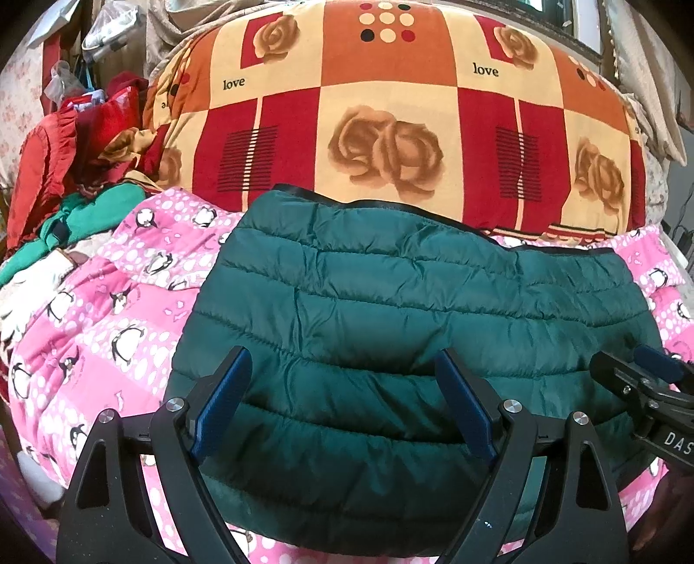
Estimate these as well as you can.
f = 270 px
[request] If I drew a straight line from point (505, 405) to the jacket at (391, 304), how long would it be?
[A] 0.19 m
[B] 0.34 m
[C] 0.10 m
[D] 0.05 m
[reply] [C] 0.10 m
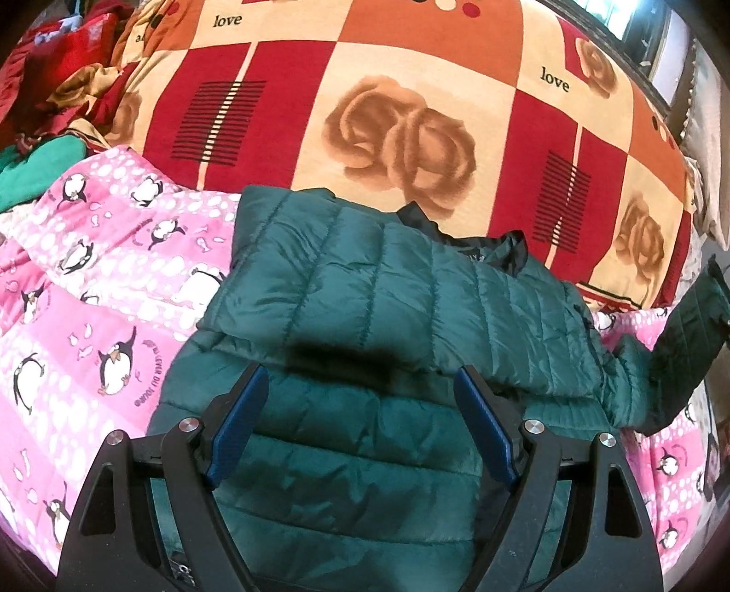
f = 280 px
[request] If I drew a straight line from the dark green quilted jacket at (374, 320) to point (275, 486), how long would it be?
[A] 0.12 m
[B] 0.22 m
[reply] [A] 0.12 m
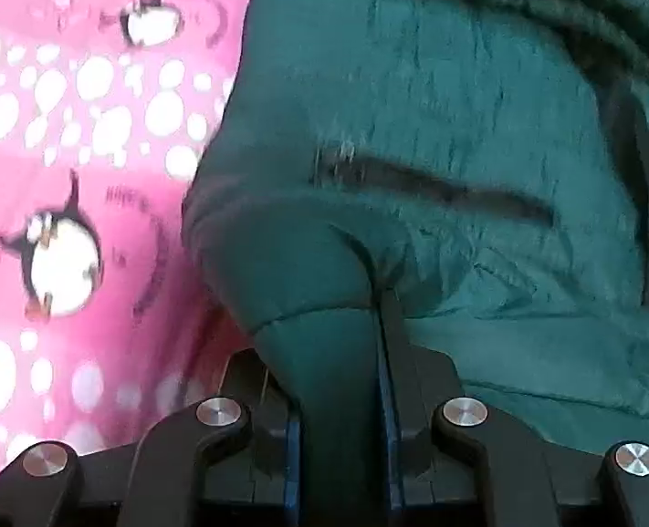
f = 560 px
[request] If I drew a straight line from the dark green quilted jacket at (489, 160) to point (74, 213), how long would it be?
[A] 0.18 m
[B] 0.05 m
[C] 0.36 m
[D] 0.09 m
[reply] [A] 0.18 m
